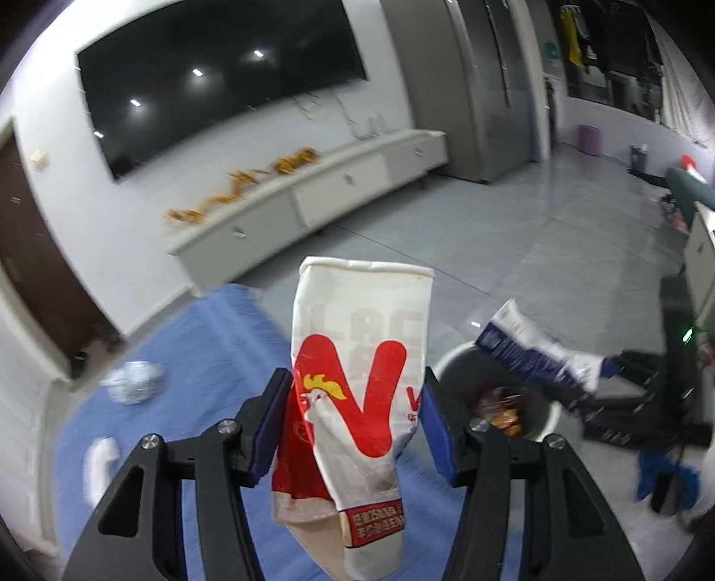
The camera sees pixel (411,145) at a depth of 1.5 m.
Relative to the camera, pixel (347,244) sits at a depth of 1.4 m.
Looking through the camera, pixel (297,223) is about 1.3 m away.
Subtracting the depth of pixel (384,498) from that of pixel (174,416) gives 0.2 m.
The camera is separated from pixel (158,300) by 1.3 m.
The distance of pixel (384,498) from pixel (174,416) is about 0.3 m.
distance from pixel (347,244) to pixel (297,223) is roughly 0.3 m
